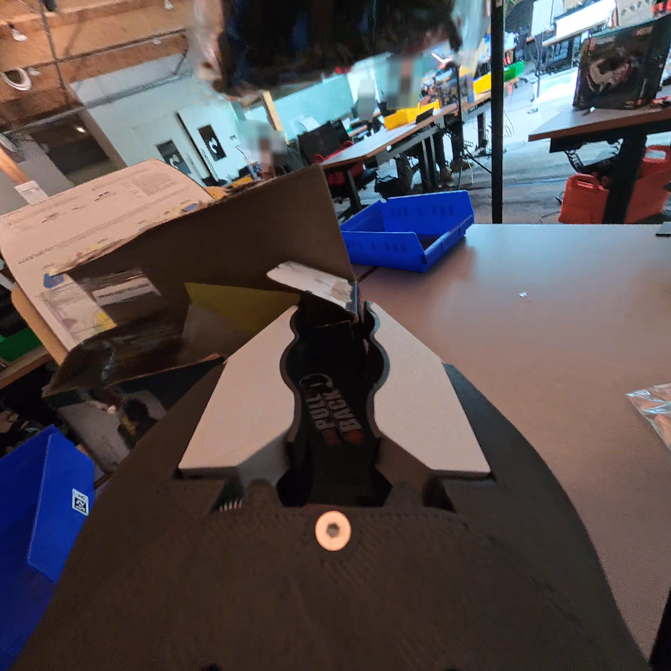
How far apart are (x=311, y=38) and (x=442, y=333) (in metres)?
0.426

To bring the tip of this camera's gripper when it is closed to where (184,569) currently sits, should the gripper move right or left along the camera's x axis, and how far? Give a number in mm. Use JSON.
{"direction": "left", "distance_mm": 24}

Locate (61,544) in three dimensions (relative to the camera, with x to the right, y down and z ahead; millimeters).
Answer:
(-331, 252, 340)

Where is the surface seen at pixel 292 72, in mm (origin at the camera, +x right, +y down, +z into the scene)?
(-21, -130, 139)

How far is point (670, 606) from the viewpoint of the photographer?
0.655 feet

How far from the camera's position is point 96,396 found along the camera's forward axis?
17.2 centimetres

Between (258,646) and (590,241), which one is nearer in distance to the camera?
(258,646)

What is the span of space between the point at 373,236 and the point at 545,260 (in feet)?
1.153

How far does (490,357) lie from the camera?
411mm

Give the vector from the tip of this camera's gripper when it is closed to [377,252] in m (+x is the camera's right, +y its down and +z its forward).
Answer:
(0.105, -0.192, 0.550)

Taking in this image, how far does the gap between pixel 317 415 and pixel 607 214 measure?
1.926 meters

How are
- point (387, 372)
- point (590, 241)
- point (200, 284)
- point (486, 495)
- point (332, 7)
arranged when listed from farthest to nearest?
point (590, 241) → point (200, 284) → point (332, 7) → point (387, 372) → point (486, 495)

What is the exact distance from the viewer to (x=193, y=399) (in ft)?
0.263

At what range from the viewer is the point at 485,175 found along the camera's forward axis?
309.1 cm

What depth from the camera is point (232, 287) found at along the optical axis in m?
0.151

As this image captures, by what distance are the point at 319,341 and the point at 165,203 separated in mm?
473

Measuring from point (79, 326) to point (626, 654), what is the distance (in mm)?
491

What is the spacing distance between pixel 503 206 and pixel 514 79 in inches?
68.04

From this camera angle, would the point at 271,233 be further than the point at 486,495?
Yes

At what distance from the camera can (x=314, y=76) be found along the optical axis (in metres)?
0.144

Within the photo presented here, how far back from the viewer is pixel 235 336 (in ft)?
0.526

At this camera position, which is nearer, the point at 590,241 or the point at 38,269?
the point at 38,269

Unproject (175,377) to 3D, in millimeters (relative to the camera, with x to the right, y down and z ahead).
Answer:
(-86, 23, 152)

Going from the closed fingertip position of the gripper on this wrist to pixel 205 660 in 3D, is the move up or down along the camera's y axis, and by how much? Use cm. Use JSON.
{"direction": "down", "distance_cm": 5.8}

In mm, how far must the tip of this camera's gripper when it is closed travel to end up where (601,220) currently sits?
1919

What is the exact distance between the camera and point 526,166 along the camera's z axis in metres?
2.932

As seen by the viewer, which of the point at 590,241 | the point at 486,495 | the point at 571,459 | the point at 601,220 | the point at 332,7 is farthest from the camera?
the point at 601,220
